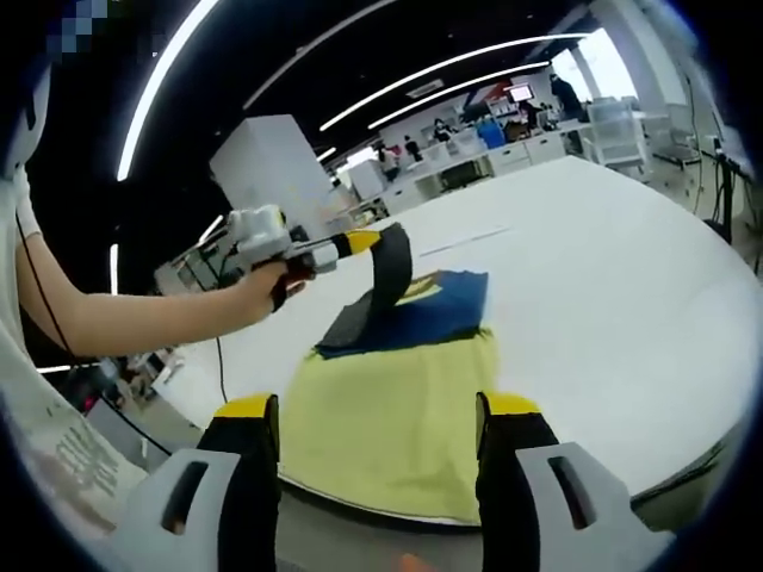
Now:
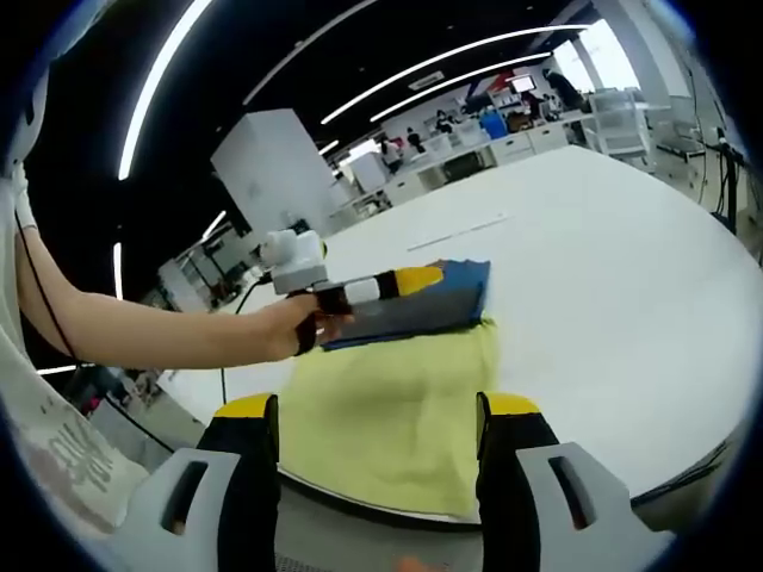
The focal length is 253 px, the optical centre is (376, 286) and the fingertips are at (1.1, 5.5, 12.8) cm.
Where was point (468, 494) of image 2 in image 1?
[469, 497]
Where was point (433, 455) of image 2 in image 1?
[434, 460]
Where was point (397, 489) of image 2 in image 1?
[398, 493]
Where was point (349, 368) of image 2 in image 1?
[350, 376]
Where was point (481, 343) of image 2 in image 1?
[479, 353]
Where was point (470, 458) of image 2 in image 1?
[470, 460]
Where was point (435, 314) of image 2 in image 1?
[434, 324]
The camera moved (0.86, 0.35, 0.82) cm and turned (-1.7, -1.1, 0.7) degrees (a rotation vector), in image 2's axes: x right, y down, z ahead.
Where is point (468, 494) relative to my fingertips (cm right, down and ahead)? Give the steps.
Match in image 1: (469, 497)
Lens distortion: too large to triangulate
Depth: about 14.2 cm
Right of the camera: about 7.5 cm
Down from the camera: about 16.9 cm
Offset = (right, down, depth) - fingertips = (7.5, 16.9, 14.2) - (1.1, 5.5, 12.8) = (6.4, 11.4, 1.4) cm
Would closing now pinch that exact spot? no
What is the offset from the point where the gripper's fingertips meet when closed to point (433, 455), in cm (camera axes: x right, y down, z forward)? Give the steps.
Match in image 1: (434, 460)
Lens distortion: too large to triangulate
Depth: about 19.5 cm
Right of the camera: about 5.4 cm
Down from the camera: about 15.9 cm
Offset = (right, down, depth) - fingertips = (5.4, 15.9, 19.5) - (1.1, 5.5, 12.8) = (4.3, 10.4, 6.7) cm
Would closing now pinch that exact spot? no
